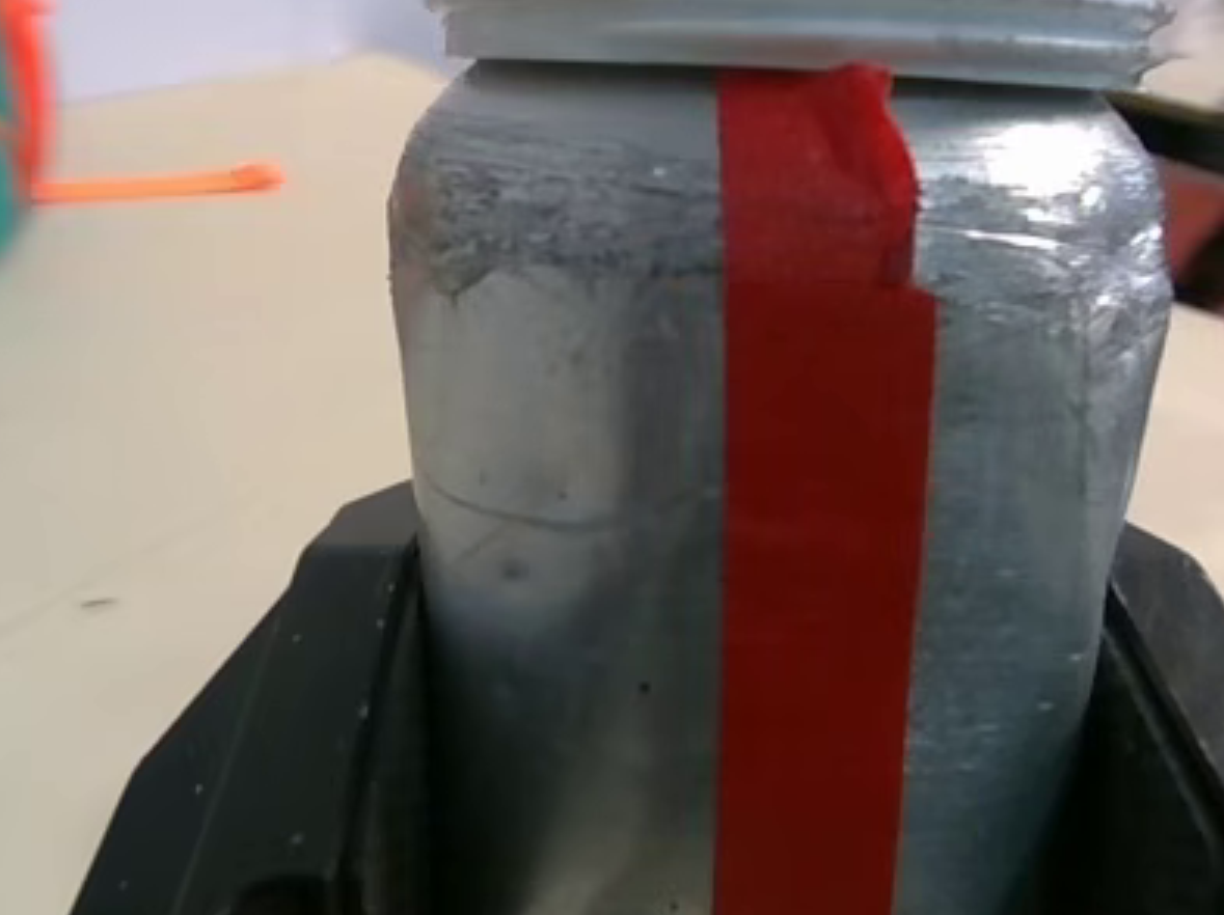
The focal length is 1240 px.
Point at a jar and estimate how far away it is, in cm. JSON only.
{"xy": [758, 558], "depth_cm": 6.1}
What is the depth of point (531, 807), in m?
0.07
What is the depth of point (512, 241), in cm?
6.2
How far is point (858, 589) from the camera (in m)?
0.06
